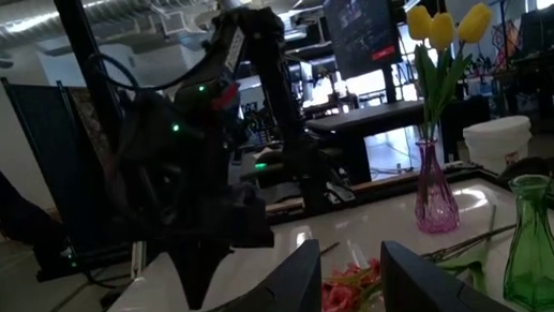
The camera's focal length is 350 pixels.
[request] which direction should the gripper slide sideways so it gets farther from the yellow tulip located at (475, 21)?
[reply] Left.
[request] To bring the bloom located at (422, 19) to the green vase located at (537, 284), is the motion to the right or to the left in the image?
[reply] Right.
